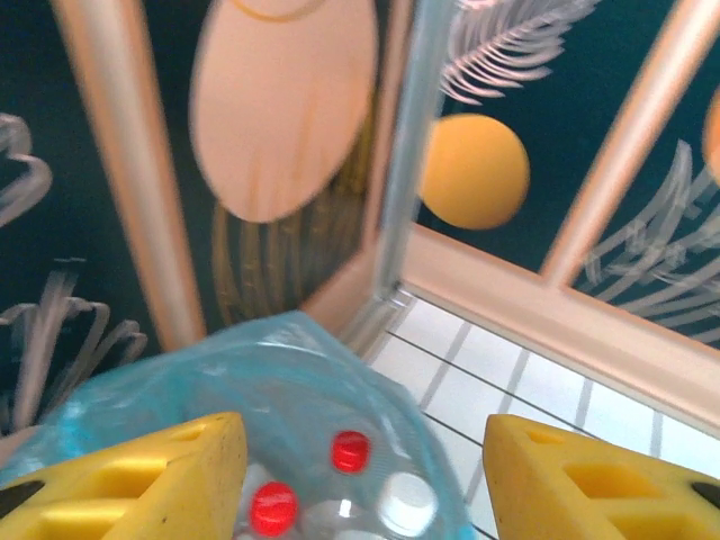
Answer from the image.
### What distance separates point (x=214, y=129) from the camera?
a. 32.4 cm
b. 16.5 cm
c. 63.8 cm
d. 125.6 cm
a. 32.4 cm

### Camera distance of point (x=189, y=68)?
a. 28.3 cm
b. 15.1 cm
a. 28.3 cm

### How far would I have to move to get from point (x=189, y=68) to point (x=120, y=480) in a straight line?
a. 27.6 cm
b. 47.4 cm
a. 27.6 cm

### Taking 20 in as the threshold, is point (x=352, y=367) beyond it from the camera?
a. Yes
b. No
b. No

